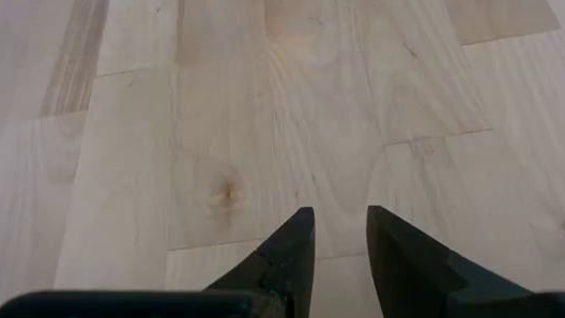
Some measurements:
### Depth-wise, which is further back, the spot at [549, 171] or the spot at [118, 225]?
spot at [118, 225]

### Estimate the distance from the camera to the spot at [195, 41]. [cm] Leave out the unit.
18.8

### What depth does the camera see the spot at [275, 33] at, in cm? Leave out the unit.
18.0

### How far is the spot at [120, 122] from me, looking through this camera, in cm? Leave out the unit.
17.3

### The spot at [120, 122] and the spot at [195, 41]: distance, in cm? Leave out the unit.
5.7

### I need to know: is the spot at [390, 18] over 7.4cm from the camera? True or false?
True

